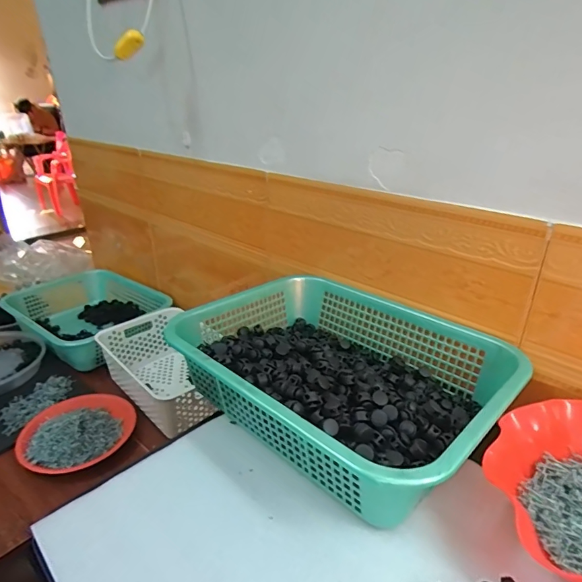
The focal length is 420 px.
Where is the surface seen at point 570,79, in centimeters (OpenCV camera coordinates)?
(49.4, -37.2, 74.6)

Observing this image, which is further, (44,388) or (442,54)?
(44,388)

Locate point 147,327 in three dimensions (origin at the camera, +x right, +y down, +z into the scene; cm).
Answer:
(-34.7, 8.9, 102.5)

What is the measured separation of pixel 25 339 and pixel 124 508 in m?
0.83

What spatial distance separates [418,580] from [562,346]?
0.31m

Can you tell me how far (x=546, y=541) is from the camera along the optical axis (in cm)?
36.9

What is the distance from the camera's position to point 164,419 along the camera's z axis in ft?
2.59

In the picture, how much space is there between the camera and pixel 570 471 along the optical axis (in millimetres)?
422

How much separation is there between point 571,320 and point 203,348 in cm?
44.7

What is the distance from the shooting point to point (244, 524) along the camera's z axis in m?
0.41

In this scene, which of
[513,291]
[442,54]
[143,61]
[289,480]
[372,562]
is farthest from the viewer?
[143,61]

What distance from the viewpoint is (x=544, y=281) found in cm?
48.7

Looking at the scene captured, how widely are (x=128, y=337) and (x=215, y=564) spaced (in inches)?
27.96

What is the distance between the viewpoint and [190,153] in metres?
0.88

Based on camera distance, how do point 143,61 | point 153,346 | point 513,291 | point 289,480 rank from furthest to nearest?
point 153,346
point 143,61
point 513,291
point 289,480

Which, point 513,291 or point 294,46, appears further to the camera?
point 294,46

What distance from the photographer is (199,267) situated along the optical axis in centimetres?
138.0

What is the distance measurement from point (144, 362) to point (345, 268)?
59.0 cm

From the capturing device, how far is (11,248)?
1568 millimetres

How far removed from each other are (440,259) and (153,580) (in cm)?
47.7

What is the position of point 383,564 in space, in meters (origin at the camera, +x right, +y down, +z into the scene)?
(0.082, 0.242, 0.375)

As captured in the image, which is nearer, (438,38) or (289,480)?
(289,480)

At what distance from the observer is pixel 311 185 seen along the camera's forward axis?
68.6 cm
